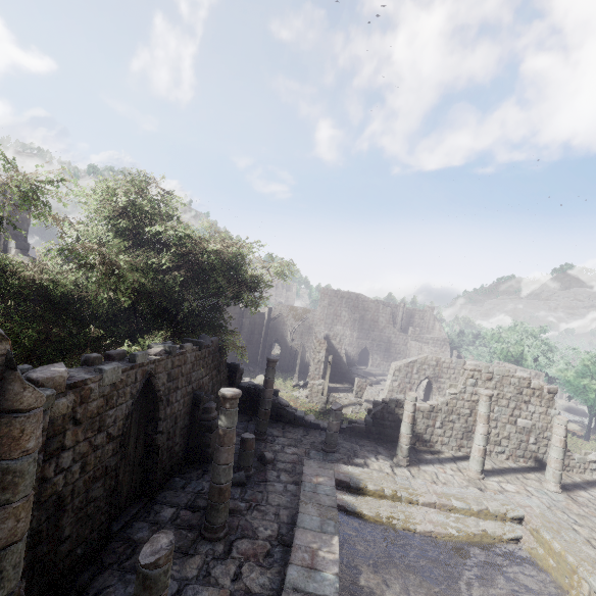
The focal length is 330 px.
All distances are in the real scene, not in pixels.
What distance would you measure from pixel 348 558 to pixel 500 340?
1961 inches

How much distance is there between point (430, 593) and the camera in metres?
8.47

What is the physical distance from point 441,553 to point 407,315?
50.9 metres

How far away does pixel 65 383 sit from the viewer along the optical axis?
20.6 ft

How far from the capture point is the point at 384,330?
49415 mm

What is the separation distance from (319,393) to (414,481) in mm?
15940

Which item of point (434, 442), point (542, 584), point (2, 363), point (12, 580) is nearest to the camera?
point (2, 363)

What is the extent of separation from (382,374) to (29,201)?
42218mm

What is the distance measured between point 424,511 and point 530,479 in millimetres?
7309

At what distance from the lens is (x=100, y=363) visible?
26.6ft

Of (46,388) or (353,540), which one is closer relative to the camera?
(46,388)

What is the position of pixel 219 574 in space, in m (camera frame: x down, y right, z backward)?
(6.64, -1.85, -7.88)

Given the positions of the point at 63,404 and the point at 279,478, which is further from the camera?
the point at 279,478

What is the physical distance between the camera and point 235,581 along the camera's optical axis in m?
7.73

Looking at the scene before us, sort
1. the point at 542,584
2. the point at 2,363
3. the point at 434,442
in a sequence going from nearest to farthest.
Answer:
the point at 2,363, the point at 542,584, the point at 434,442

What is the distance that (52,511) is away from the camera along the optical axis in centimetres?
648

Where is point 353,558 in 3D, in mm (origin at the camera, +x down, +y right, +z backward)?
(7480, 1606, -9283)

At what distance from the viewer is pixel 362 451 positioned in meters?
16.1

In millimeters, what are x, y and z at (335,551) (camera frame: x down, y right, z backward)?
(6751, 1005, -8626)

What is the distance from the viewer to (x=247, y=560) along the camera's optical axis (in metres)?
8.34

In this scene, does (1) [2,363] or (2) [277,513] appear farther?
(2) [277,513]

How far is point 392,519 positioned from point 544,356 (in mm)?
37823

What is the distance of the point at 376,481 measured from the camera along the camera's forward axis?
1281 centimetres
